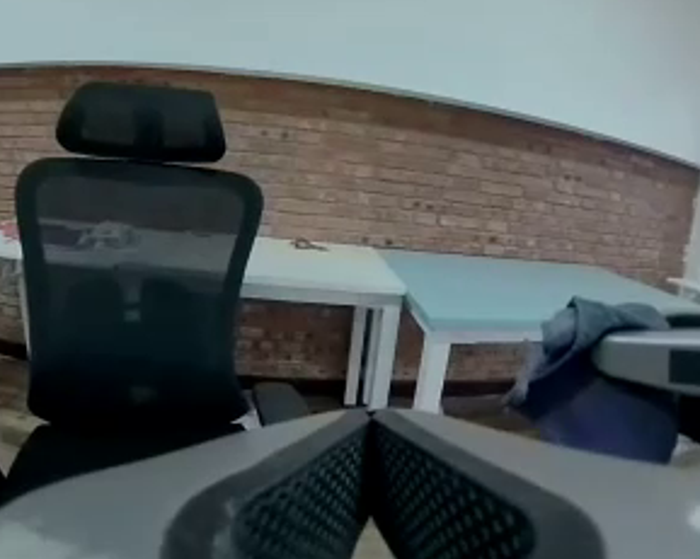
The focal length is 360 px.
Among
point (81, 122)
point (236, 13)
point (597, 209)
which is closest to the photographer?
point (81, 122)

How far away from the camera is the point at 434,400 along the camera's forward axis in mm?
907

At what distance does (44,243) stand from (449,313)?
35.34 inches

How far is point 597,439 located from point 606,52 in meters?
1.935

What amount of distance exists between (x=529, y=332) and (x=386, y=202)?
865 millimetres

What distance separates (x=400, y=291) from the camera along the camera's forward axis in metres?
1.012

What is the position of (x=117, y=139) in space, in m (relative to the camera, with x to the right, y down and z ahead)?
(-0.483, -0.279, 0.644)

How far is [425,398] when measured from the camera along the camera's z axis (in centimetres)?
90.7

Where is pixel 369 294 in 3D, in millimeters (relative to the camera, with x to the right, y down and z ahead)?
(53, 41, 997)

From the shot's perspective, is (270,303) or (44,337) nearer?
(44,337)

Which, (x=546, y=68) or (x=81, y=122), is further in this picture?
(x=546, y=68)

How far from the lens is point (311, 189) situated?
4.858ft

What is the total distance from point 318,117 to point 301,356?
1.068 metres

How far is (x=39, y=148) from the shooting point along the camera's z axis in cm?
128.5

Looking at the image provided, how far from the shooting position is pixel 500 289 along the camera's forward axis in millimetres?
1106

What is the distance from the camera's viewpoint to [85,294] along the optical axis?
65.0 centimetres

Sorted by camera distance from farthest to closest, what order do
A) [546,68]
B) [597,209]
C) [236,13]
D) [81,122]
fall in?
[597,209]
[546,68]
[236,13]
[81,122]

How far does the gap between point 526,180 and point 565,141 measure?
0.300m

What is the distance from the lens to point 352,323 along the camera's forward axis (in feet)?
5.416

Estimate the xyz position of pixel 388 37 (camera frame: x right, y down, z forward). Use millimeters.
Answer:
(149, -938, 1223)

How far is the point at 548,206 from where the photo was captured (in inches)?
63.81

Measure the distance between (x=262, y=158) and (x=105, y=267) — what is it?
0.909m

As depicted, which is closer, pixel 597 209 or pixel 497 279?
pixel 497 279
